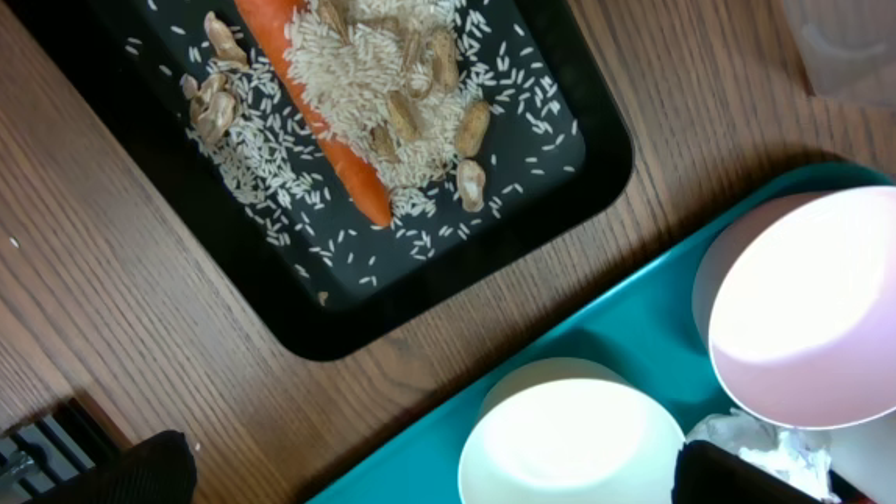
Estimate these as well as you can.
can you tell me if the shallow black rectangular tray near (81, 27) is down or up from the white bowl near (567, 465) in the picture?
up
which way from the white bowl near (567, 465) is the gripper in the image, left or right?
left
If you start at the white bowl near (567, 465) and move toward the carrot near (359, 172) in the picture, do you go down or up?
up
